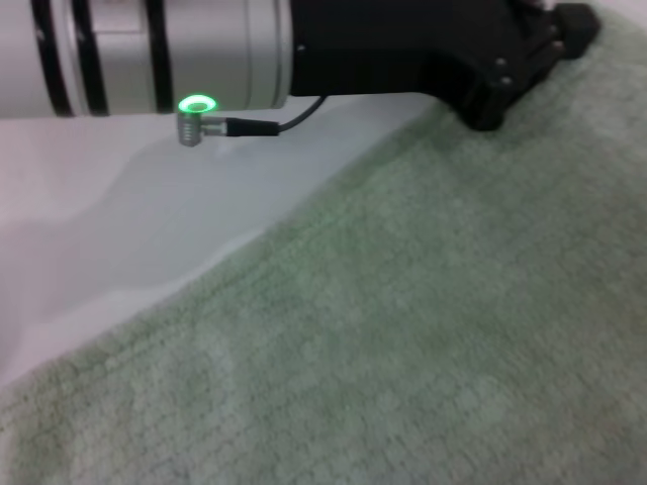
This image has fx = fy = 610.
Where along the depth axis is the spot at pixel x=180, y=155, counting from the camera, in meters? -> 0.358 meters.
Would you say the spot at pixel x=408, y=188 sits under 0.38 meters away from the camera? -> Yes.
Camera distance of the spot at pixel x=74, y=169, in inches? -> 15.0 inches.
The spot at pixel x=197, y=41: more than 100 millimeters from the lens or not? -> Yes.
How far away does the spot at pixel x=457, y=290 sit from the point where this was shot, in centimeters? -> 25.7 centimeters.
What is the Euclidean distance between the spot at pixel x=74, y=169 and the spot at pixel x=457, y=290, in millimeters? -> 254 millimeters.
